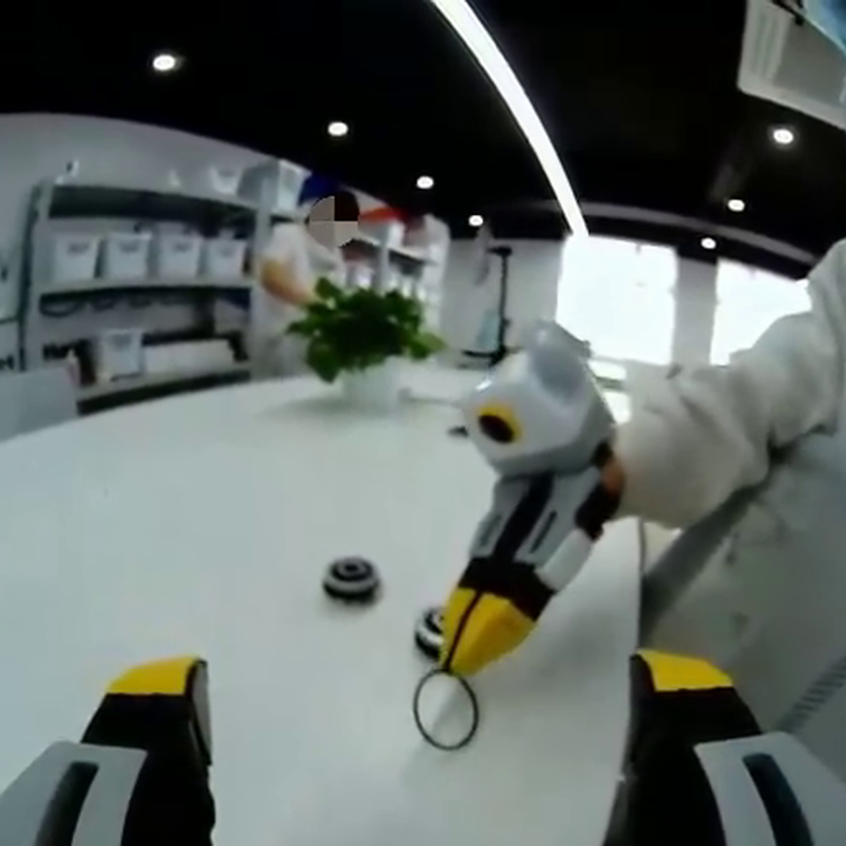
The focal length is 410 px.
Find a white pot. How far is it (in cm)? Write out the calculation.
Location: (372, 389)
Opposite edges: (343, 386), (398, 386)
Apparent size = 398 − 343 = 55 px
Actual size ≈ 13.0 cm
Distance from the camera = focal length × actual size / apparent size = 410 × 13.0 / 55 = 96.9 cm
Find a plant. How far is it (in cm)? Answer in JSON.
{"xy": [358, 327], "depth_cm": 84.0}
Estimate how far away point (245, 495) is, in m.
0.456
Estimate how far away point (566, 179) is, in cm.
285.5
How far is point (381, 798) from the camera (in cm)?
14.6
